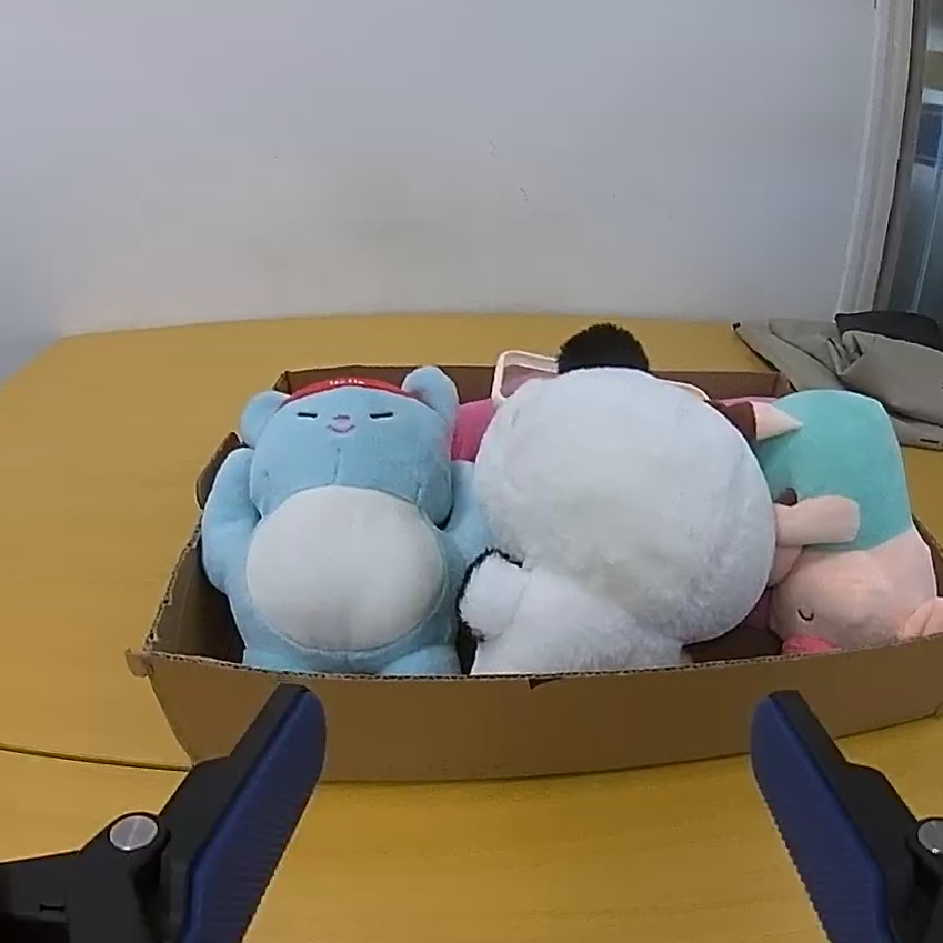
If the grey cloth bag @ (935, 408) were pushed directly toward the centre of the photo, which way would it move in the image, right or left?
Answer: left
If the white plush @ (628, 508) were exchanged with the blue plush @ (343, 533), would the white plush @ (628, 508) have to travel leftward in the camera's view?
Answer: yes
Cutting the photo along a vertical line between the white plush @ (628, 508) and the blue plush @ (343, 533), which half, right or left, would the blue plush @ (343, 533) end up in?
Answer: left
